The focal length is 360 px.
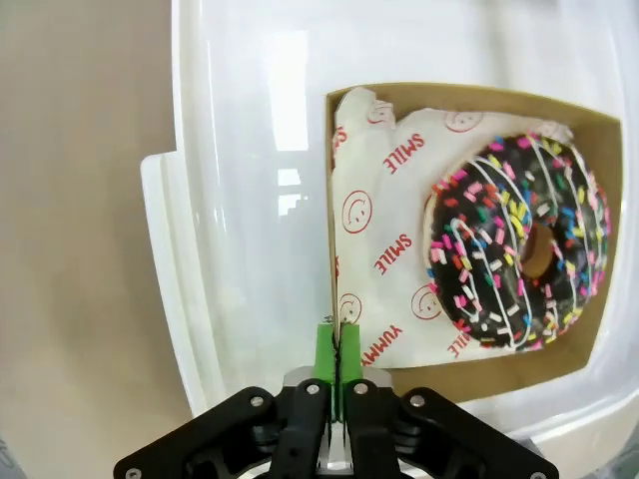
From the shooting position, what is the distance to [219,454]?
3.26 inches

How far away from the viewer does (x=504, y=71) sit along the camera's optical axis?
5.67 inches

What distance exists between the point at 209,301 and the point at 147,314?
0.04 meters

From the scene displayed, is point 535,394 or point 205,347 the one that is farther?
point 535,394

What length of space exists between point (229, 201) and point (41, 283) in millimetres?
128

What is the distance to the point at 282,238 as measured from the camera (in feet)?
0.52

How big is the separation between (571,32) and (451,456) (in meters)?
0.21

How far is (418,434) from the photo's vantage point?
0.288ft

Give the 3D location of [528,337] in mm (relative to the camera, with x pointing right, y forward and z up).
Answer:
(87, 135, -39)

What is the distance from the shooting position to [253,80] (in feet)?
0.46

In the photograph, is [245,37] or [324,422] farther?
[245,37]

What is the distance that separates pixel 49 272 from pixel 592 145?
28.8 centimetres

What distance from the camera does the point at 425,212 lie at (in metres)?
0.15

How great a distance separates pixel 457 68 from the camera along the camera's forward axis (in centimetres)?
14.3

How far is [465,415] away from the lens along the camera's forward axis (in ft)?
0.28

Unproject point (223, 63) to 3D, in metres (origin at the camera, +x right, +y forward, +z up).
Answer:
(-0.043, 0.137, 0.079)

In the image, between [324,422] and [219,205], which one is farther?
[219,205]

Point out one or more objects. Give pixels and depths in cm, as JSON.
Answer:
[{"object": "brown cardboard tray", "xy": [469, 374], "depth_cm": 16.7}]
